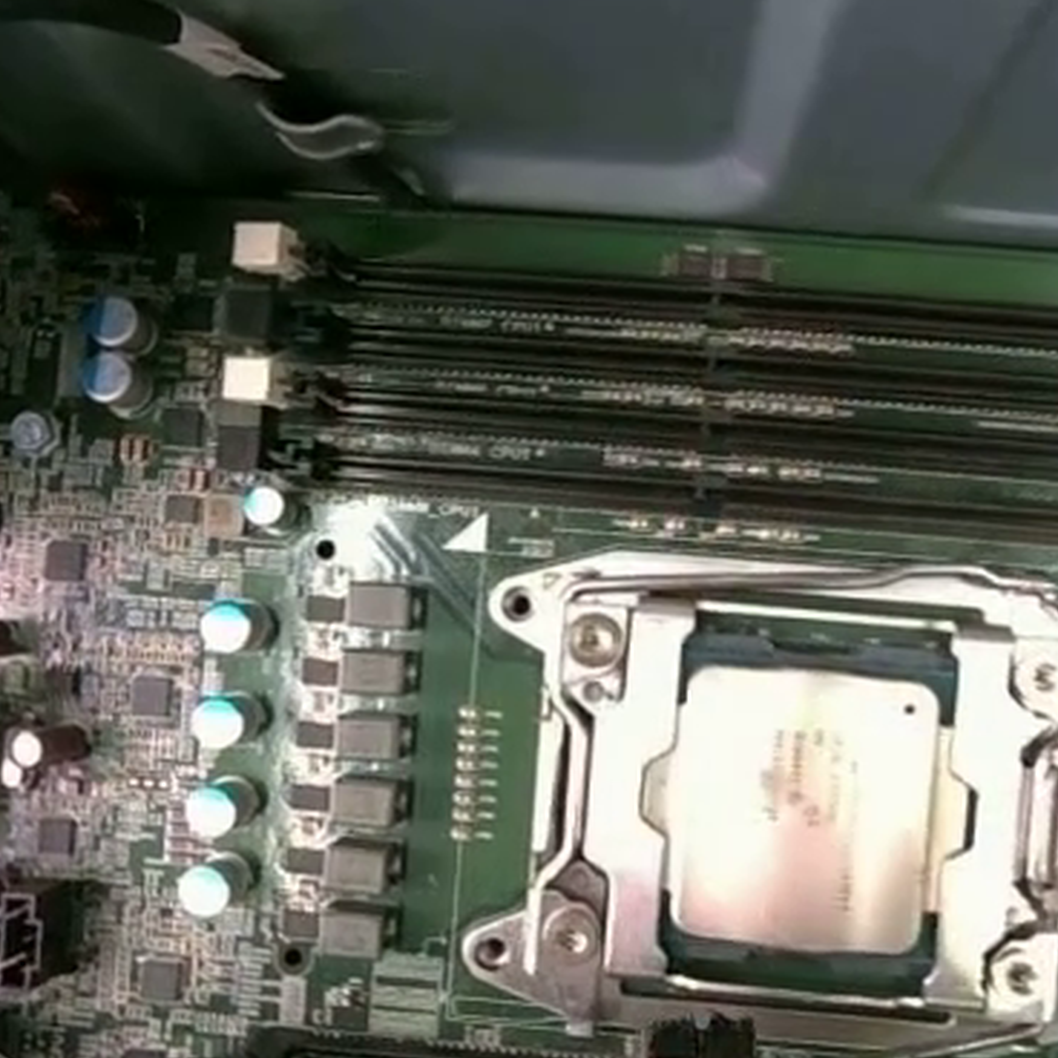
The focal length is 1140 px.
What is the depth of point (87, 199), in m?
0.175
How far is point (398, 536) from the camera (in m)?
0.184
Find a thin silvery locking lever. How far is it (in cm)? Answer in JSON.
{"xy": [941, 1050], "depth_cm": 17.8}
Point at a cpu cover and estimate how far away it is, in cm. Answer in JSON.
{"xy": [590, 774], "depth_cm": 17.7}
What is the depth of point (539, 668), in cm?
18.3
